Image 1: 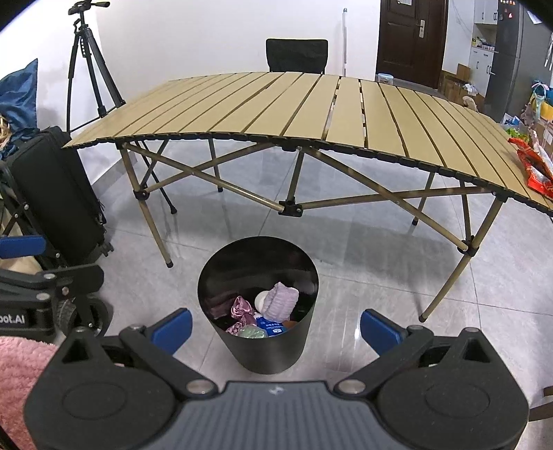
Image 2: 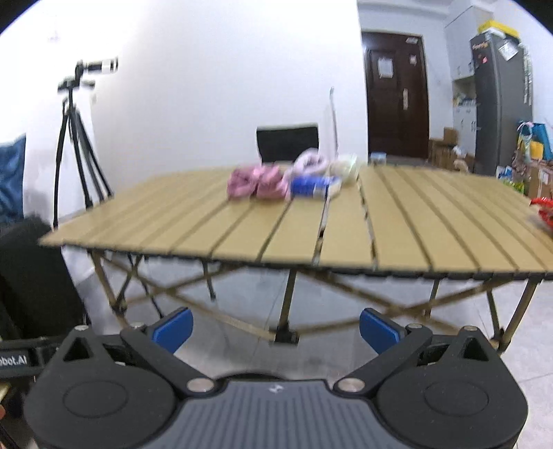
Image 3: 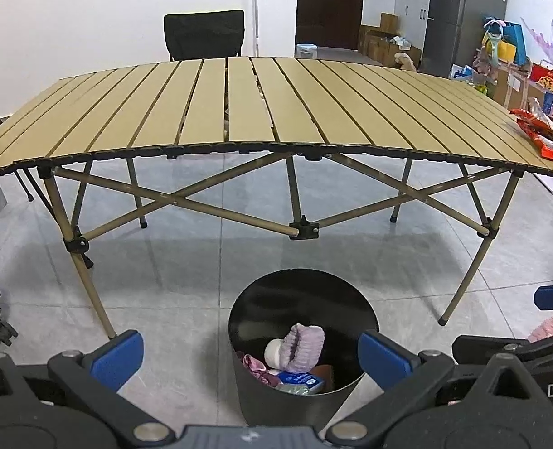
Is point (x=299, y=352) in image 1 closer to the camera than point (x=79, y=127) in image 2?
Yes
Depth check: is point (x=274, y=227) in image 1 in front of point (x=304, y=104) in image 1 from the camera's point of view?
No
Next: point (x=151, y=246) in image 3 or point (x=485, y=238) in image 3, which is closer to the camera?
point (x=485, y=238) in image 3
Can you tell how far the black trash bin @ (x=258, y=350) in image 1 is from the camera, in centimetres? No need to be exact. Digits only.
42
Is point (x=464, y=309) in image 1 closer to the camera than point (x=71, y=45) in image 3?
Yes
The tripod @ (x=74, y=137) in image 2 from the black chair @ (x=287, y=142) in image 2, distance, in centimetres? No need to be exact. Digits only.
110
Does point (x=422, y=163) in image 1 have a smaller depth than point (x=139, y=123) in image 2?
Yes
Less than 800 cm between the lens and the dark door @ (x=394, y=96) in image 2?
Yes
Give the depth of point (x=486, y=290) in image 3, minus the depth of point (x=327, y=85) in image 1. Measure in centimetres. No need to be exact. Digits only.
28
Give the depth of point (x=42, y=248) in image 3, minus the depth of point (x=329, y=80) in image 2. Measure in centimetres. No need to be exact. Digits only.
-60
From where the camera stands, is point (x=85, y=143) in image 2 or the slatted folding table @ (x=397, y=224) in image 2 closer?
slatted folding table @ (x=397, y=224) in image 2
